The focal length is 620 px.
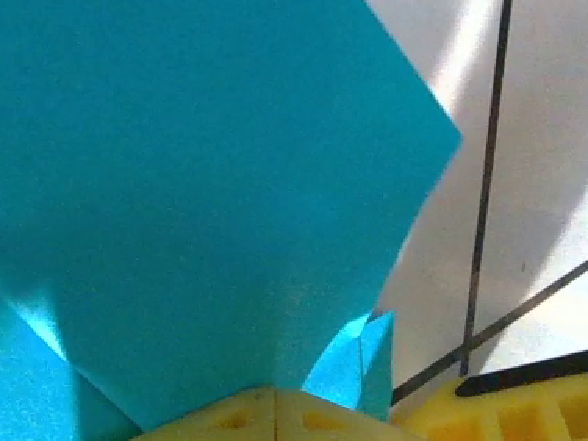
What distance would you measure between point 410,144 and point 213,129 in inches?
1.54

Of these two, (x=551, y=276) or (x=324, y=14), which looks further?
(x=551, y=276)

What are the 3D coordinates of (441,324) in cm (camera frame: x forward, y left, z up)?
(13.5, -3.1, -2.2)

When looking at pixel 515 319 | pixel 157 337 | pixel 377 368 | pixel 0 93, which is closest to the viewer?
pixel 0 93

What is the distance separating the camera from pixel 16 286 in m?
0.062

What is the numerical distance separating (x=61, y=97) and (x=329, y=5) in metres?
0.037

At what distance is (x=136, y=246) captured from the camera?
70 millimetres

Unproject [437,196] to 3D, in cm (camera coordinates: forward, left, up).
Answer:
(12.0, -2.7, 0.5)

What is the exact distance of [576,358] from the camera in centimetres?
12.3

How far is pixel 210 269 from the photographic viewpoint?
0.255 feet

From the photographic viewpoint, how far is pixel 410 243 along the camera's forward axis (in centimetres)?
11.7

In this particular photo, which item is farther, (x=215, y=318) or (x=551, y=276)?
(x=551, y=276)

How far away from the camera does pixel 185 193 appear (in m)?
0.072

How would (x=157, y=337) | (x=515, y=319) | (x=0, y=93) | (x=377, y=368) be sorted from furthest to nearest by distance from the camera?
(x=515, y=319), (x=377, y=368), (x=157, y=337), (x=0, y=93)

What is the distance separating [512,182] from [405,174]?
0.052 m

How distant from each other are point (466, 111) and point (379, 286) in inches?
1.60

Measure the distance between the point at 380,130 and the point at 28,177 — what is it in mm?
53

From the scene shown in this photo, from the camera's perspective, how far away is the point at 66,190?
6.2cm

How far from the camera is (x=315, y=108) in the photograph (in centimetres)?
8.2

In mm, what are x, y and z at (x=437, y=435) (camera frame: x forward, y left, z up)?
(121, -27, -41)

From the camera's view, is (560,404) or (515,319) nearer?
(560,404)

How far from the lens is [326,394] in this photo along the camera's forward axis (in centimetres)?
10.3

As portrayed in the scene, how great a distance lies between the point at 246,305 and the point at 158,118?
1.17 inches
